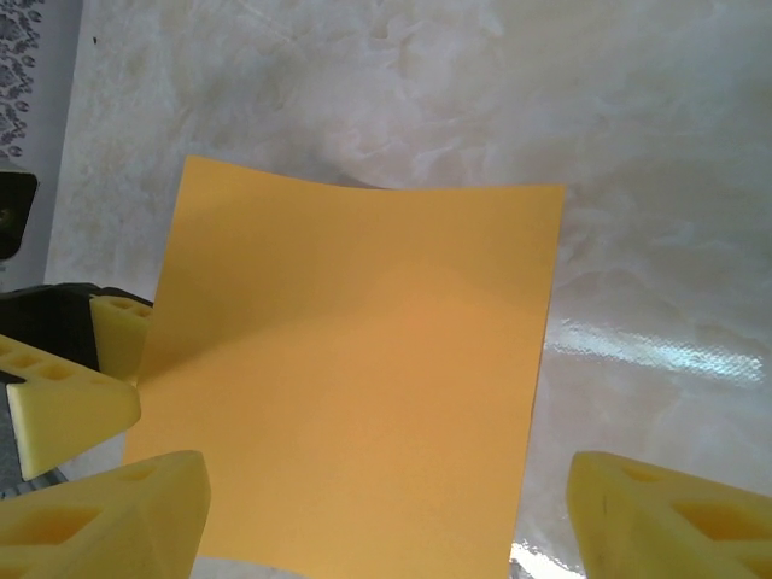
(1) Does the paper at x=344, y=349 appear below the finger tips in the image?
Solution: No.
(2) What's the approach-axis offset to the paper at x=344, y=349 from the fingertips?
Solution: 4 in.
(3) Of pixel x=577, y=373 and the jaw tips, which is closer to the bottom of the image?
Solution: The jaw tips.
